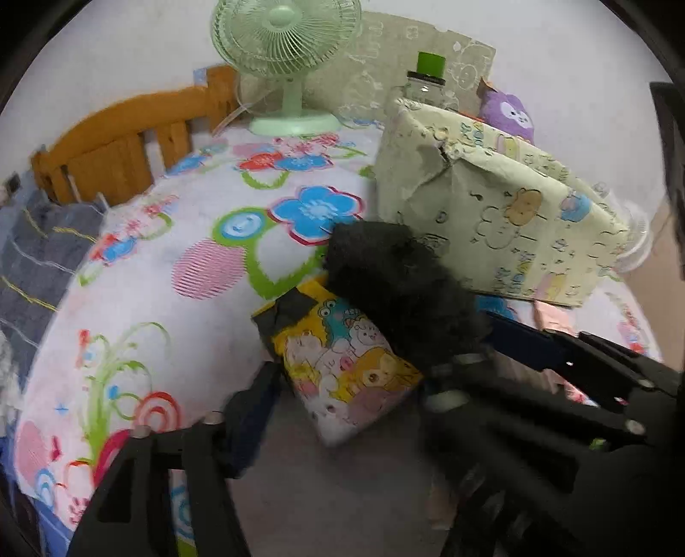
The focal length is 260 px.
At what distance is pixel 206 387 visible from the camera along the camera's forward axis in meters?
0.115

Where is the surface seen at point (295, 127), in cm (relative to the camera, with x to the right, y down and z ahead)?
(-8.5, -29.2, 37.3)

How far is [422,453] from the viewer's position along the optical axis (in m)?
0.105

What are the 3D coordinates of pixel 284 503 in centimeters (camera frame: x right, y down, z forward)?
(-2.6, 8.7, 8.6)

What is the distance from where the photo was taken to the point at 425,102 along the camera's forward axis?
14.15 inches

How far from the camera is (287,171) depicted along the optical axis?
10.73 inches

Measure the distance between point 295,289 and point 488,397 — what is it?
3.82 inches

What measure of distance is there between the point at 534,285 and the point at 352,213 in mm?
162

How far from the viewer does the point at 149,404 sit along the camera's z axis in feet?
0.333

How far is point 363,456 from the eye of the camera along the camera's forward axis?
10.3 cm

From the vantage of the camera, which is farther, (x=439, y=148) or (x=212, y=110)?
(x=212, y=110)

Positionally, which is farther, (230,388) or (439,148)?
(230,388)

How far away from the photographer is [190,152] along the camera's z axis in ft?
1.679

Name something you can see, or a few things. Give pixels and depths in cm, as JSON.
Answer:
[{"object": "flowered table cover", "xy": [141, 278], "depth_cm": 15.3}, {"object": "yellow cartoon-print pack", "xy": [342, 368], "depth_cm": 10.2}]

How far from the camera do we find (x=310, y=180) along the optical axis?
25.8 cm

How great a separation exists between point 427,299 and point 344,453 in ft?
0.257

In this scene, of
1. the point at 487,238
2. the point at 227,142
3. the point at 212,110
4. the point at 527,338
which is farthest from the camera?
the point at 212,110

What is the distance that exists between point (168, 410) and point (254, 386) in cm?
6.0
